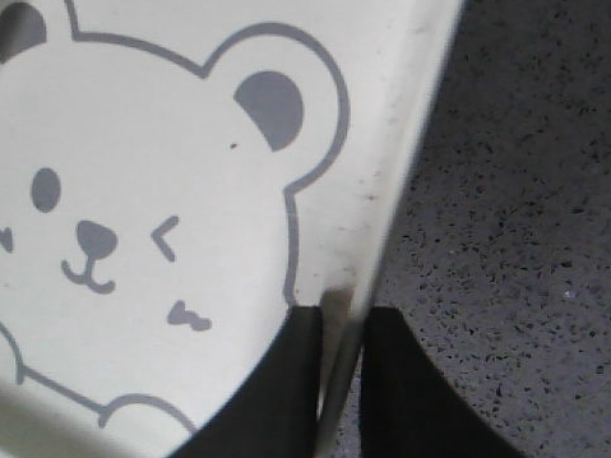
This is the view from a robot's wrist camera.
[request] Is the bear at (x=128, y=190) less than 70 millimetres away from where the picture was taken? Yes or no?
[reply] no
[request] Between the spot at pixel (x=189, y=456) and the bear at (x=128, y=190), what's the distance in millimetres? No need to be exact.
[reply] 80 millimetres
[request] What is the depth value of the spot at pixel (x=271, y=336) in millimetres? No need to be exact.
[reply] 128 millimetres
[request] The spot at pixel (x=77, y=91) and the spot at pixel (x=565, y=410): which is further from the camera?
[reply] the spot at pixel (x=565, y=410)
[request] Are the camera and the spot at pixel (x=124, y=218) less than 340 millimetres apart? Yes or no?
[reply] yes
